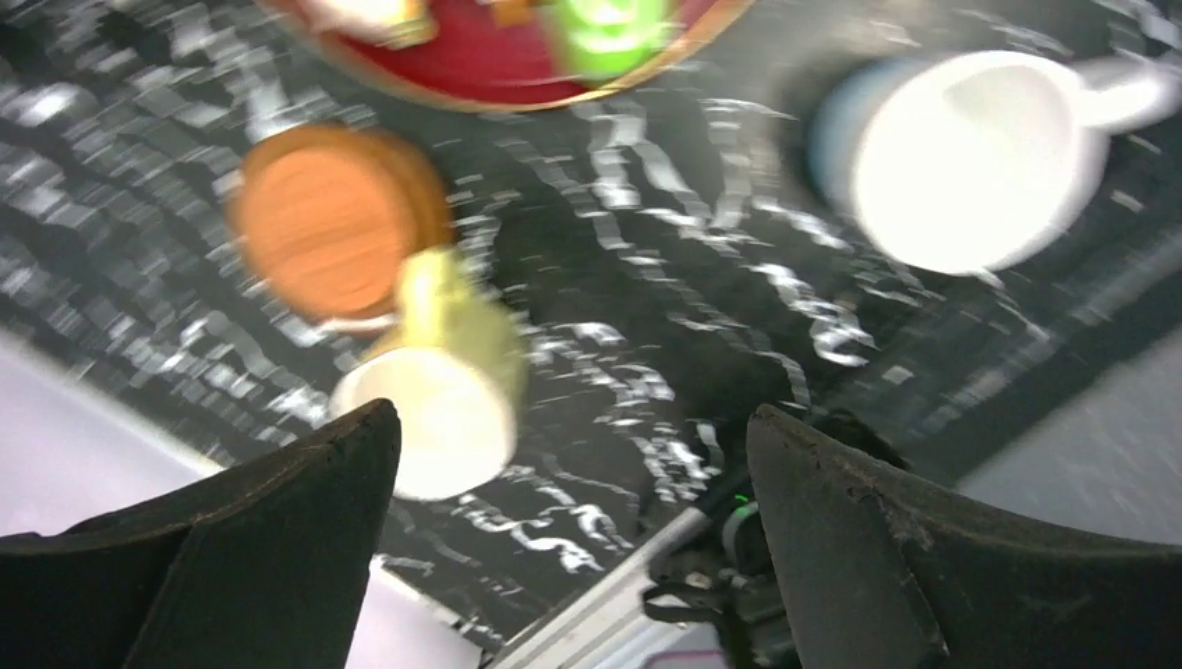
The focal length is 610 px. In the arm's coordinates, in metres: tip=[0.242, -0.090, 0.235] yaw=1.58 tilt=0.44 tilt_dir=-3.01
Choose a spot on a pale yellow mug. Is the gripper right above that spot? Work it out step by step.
Pale yellow mug: at (445, 363)
Where the gripper would land: (596, 209)
Gap right in the image: about -0.064 m
Gap up in the image: about -0.044 m
Image right, in the arm's axes = (cos(yaw), sin(yaw)) = (cos(1.58), sin(1.58)) = (-0.009, 1.000)
Image up, in the arm's axes = (-sin(yaw), cos(yaw)) = (-1.000, -0.009)
Move = gap right * image right + gap up * image up = -0.064 * (-0.009, 1.000) + (-0.044) * (-1.000, -0.009) = (0.045, -0.064) m
Goal = tip + move = (0.242, -0.090) + (0.045, -0.064) = (0.287, -0.154) m
Distance to move = sqrt(0.045^2 + (-0.064)^2) = 0.078 m
Lined up (within 0.02 m)? 0.078 >= 0.02, so no
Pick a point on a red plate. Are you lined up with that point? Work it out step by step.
Red plate: at (481, 68)
Where the gripper would land: (596, 209)
Gap right in the image: about -0.062 m
Gap up in the image: about 0.076 m
Image right, in the arm's axes = (cos(yaw), sin(yaw)) = (cos(1.58), sin(1.58)) = (-0.009, 1.000)
Image up, in the arm's axes = (-sin(yaw), cos(yaw)) = (-1.000, -0.009)
Move = gap right * image right + gap up * image up = -0.062 * (-0.009, 1.000) + 0.076 * (-1.000, -0.009) = (-0.075, -0.063) m
Goal = tip + move = (0.242, -0.090) + (-0.075, -0.063) = (0.167, -0.153) m
Distance to move = sqrt((-0.075)^2 + (-0.063)^2) = 0.098 m
Lined up (within 0.02 m)? 0.098 >= 0.02, so no
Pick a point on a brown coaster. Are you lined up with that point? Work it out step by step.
Brown coaster: at (338, 208)
Where the gripper would land: (596, 209)
Gap right in the image: about -0.136 m
Gap up in the image: about 0.008 m
Image right, in the arm's axes = (cos(yaw), sin(yaw)) = (cos(1.58), sin(1.58)) = (-0.009, 1.000)
Image up, in the arm's axes = (-sin(yaw), cos(yaw)) = (-1.000, -0.009)
Move = gap right * image right + gap up * image up = -0.136 * (-0.009, 1.000) + 0.008 * (-1.000, -0.009) = (-0.007, -0.136) m
Goal = tip + move = (0.242, -0.090) + (-0.007, -0.136) = (0.235, -0.226) m
Distance to move = sqrt((-0.007)^2 + (-0.136)^2) = 0.136 m
Lined up (within 0.02 m)? 0.136 >= 0.02, so no
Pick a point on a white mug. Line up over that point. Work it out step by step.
White mug: at (958, 140)
Where the gripper would land: (596, 209)
Gap right in the image: about 0.146 m
Gap up in the image: about 0.053 m
Image right, in the arm's axes = (cos(yaw), sin(yaw)) = (cos(1.58), sin(1.58)) = (-0.009, 1.000)
Image up, in the arm's axes = (-sin(yaw), cos(yaw)) = (-1.000, -0.009)
Move = gap right * image right + gap up * image up = 0.146 * (-0.009, 1.000) + 0.053 * (-1.000, -0.009) = (-0.054, 0.146) m
Goal = tip + move = (0.242, -0.090) + (-0.054, 0.146) = (0.188, 0.056) m
Distance to move = sqrt((-0.054)^2 + 0.146^2) = 0.156 m
Lined up to begin with (within 0.02 m)? 0.156 >= 0.02, so no
